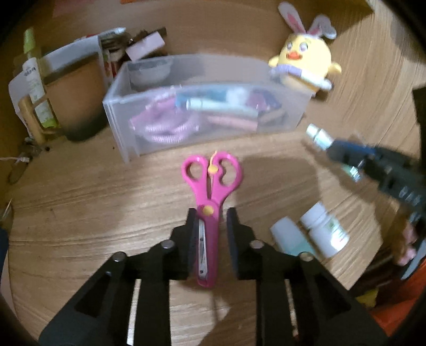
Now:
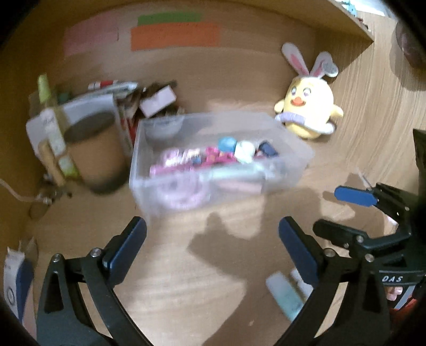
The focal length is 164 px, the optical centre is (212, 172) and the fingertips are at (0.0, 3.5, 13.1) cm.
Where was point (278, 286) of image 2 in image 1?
[288, 235]
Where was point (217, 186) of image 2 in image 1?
[207, 119]
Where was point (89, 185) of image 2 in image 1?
[67, 131]
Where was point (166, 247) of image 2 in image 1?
[145, 188]
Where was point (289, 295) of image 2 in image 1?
[301, 247]
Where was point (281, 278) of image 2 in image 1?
[291, 225]
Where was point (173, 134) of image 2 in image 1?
[161, 79]
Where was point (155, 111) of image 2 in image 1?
[142, 55]
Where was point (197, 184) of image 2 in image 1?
[184, 114]
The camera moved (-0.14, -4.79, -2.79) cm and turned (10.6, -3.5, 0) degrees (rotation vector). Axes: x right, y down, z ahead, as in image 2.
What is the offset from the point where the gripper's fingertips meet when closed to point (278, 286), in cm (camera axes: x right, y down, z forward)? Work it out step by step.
In image 1: (288, 235)
Lens distortion: too large to triangulate
Depth by eye ≈ 13.4 cm
Right of the camera ≈ 7.0 cm
Down from the camera ≈ 12.3 cm
Offset = (right, down, depth) - fingertips = (7.0, 12.3, 13.4) - (0.0, 3.5, 13.1) = (7.0, 8.8, 0.3) cm
Is that point where the fingertips would close? no
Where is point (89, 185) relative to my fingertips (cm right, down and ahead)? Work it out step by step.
In image 1: (67, 131)
Lens distortion: too large to triangulate
Depth by eye ≈ 21.1 cm
Right of the camera ≈ -20.0 cm
Down from the camera ≈ 2.1 cm
Offset = (right, down, depth) - fingertips = (-20.0, 2.1, 21.1) - (0.0, 3.5, 13.1) = (-20.0, -1.4, 8.0) cm
Is that point where the fingertips would close? no
